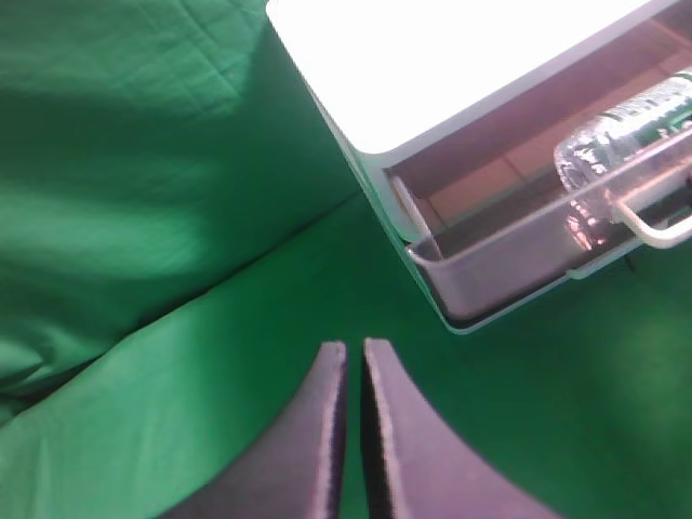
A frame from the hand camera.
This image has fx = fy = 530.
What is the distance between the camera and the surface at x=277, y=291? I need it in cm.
67.5
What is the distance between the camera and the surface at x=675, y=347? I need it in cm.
48.8
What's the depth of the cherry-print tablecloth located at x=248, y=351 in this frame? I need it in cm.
No cherry-print tablecloth in view.
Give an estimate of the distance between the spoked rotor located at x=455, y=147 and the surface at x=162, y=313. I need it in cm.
Can't see any spoked rotor.
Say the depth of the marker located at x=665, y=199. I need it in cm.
Not in view.
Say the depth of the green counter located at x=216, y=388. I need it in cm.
63.1
